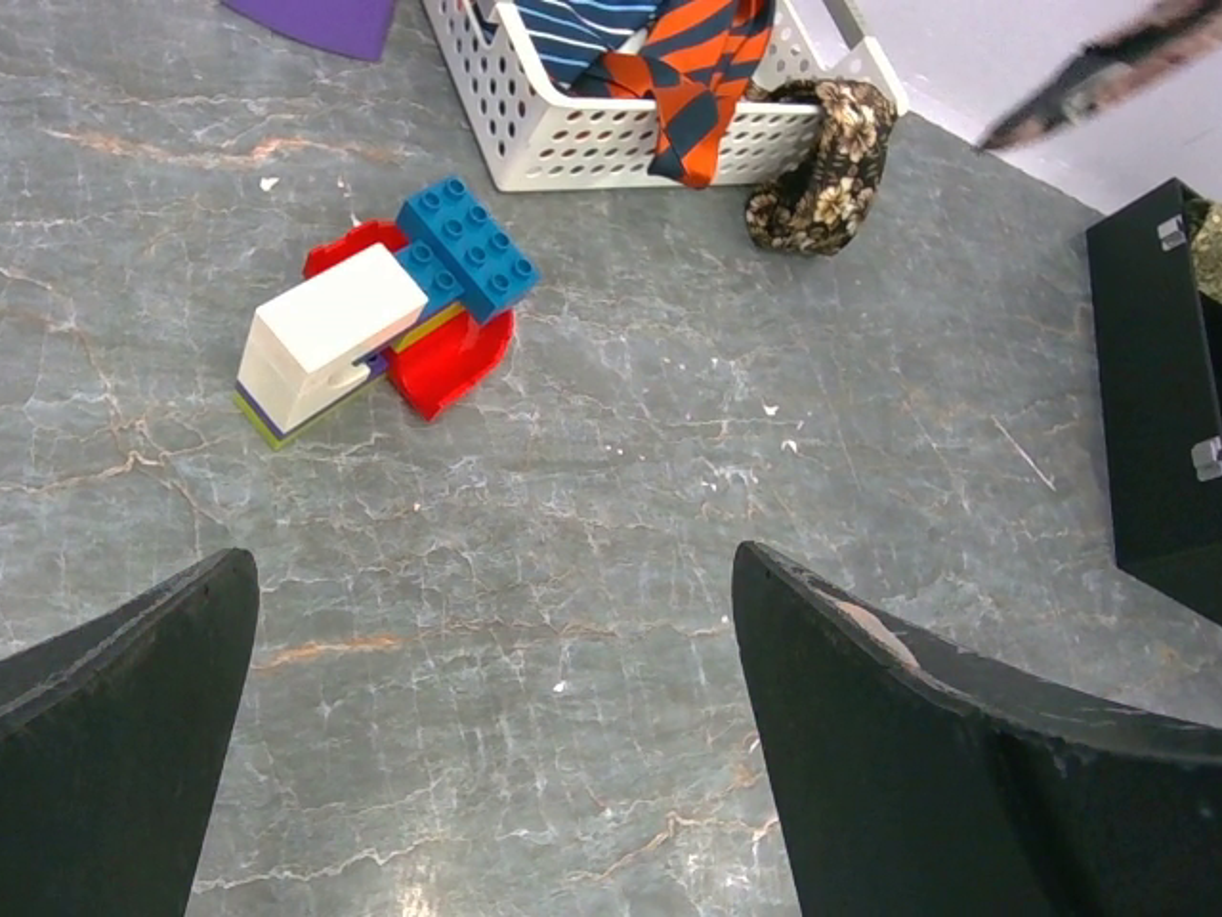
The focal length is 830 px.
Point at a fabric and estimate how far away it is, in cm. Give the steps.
Position in the image: (812, 205)
Edges: (818, 255), (823, 81)
Size in the image = √((823 − 818)² + (255 − 81)²) = 174 px
Real size ≈ 10.6 cm
Depth = focal length × real size ÷ size in the image = 830 × 10.6 ÷ 174 = 50.6 cm
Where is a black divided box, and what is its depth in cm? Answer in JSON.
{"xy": [1194, 354], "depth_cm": 60.2}
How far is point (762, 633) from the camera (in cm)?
13.0
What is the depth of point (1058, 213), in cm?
74.4
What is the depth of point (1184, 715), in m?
0.557
